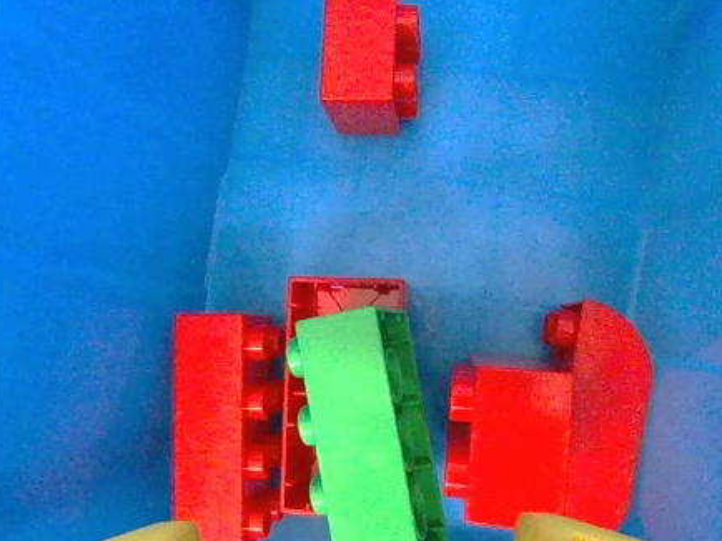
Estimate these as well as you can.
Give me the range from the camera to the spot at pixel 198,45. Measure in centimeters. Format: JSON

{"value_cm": 17.7}

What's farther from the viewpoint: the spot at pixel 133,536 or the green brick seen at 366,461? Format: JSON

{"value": "green brick seen at 366,461"}

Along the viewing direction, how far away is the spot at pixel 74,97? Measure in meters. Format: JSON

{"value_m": 0.128}

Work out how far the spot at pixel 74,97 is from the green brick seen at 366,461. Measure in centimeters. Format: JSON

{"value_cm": 9.5}

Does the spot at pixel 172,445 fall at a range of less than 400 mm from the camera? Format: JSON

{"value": true}

